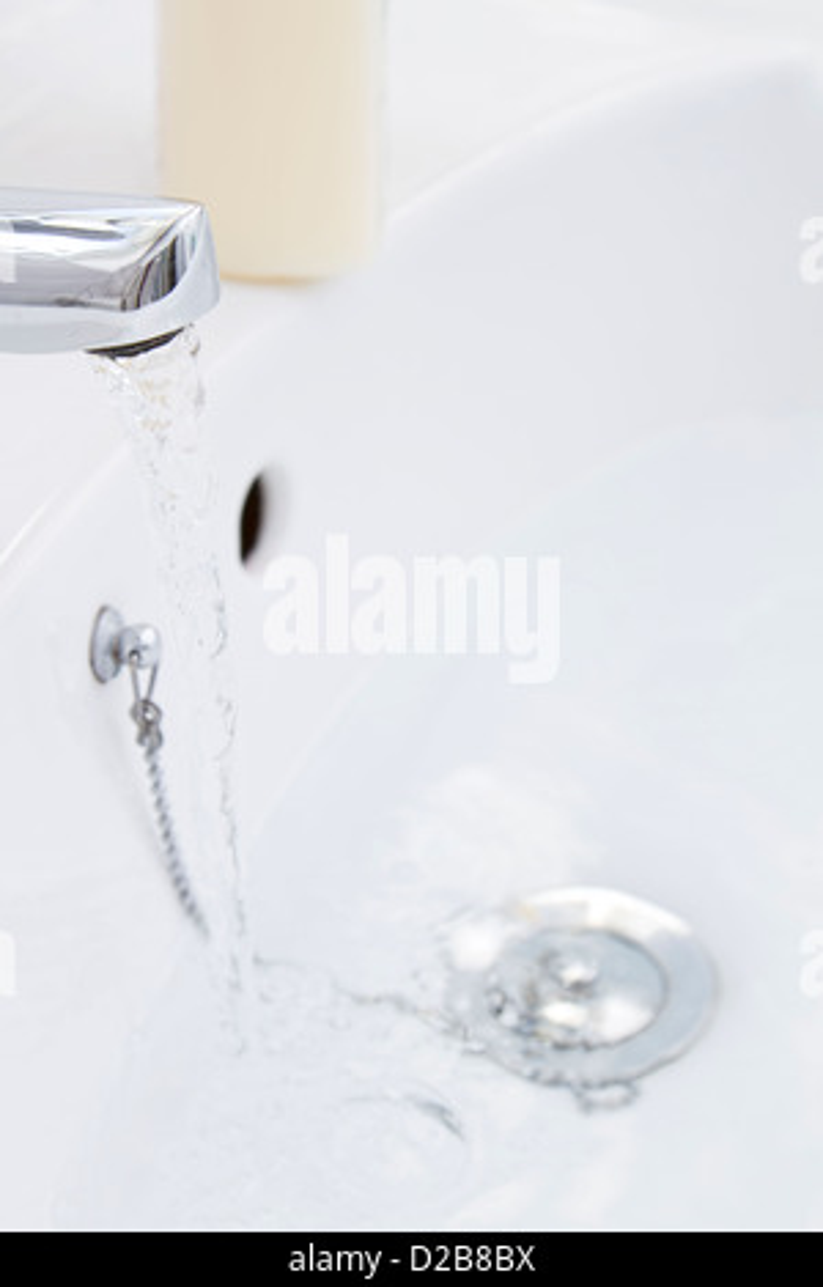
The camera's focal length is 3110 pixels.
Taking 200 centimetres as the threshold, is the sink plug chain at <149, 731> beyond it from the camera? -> No
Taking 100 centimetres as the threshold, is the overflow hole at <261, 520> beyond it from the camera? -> No
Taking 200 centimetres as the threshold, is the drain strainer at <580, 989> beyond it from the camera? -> No
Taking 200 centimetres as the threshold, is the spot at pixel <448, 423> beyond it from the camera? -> No
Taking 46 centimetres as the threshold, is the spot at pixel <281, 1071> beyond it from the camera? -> Yes
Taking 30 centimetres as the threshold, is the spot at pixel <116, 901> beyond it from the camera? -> Yes
